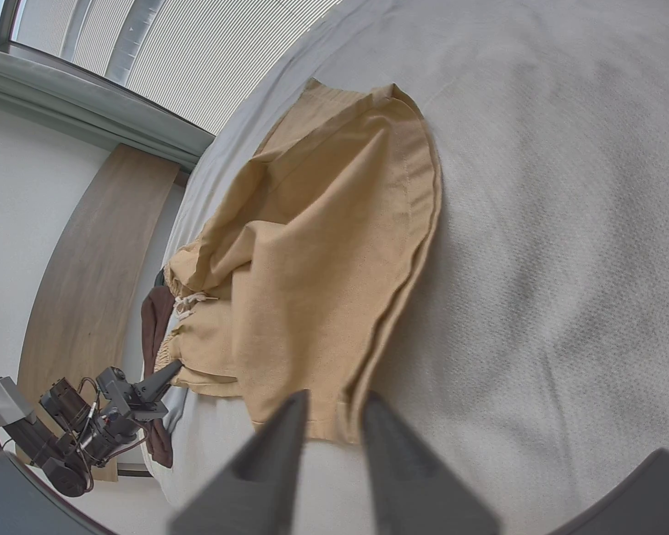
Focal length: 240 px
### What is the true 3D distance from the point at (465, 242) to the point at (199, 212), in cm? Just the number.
66.1

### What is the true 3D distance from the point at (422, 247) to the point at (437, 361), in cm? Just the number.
6.1

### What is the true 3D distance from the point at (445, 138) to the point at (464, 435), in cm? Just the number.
17.1

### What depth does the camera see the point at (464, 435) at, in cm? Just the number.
8.6

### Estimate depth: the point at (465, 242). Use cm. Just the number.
11.5

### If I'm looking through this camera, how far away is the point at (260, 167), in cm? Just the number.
20.7

